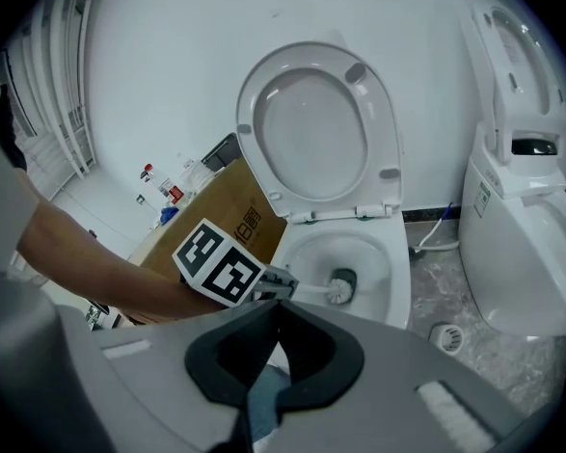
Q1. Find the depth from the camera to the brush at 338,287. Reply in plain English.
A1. I'd estimate 16.2 inches.

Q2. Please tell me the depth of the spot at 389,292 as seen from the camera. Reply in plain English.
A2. It's roughly 9.3 inches from the lens.

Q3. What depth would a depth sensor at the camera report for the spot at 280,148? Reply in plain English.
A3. I'd say 13.1 inches.

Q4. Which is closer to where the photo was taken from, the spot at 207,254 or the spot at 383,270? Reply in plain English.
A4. The spot at 207,254 is the nearer one.

